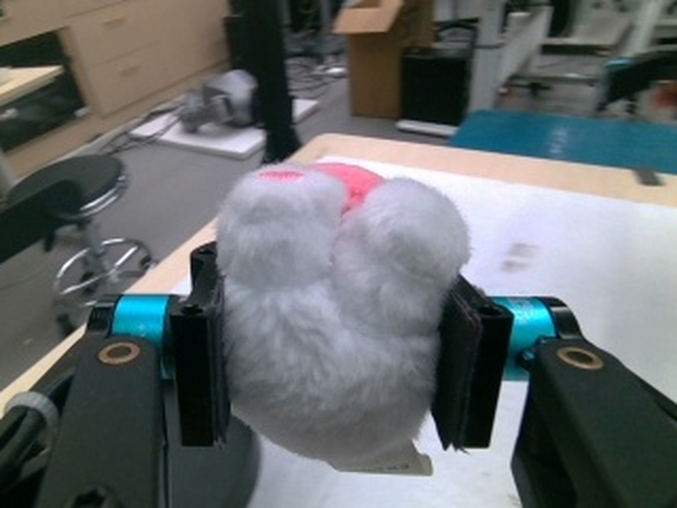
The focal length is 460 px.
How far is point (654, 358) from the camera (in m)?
0.34
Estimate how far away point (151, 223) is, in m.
1.87
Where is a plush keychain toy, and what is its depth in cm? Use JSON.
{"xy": [343, 318], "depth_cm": 7.9}
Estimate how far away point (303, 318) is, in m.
0.08
